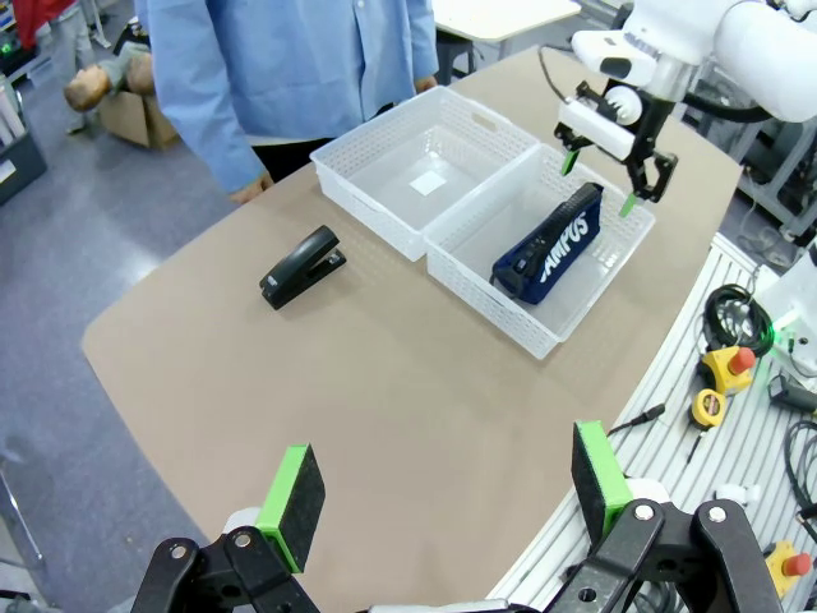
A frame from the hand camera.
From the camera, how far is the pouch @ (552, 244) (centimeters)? 55.7 cm
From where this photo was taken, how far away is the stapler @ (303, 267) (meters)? 0.561 m
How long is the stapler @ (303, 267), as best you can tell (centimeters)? 11.9 cm
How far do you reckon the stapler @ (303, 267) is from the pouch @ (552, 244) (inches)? 12.2 in
